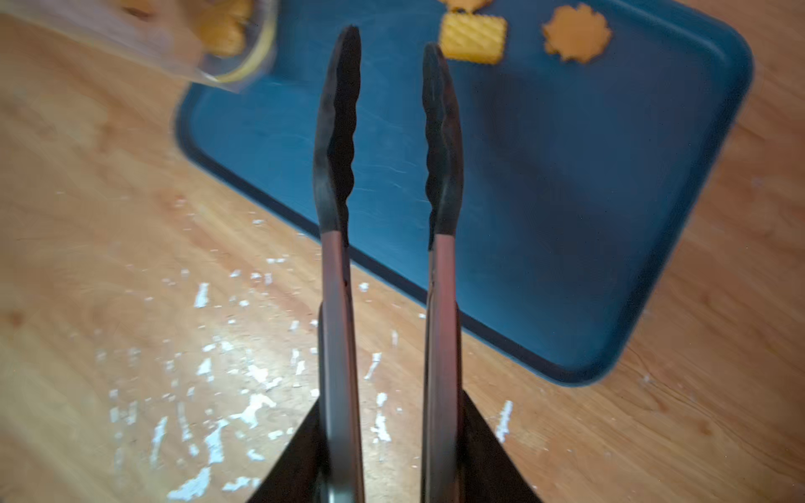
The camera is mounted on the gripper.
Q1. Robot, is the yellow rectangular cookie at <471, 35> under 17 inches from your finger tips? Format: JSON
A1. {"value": true}

